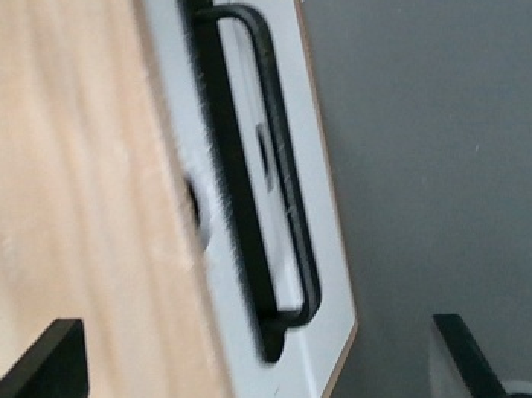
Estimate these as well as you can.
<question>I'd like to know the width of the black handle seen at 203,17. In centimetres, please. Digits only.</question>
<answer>3.6</answer>
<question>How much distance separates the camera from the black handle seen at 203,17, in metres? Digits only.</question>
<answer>0.275</answer>
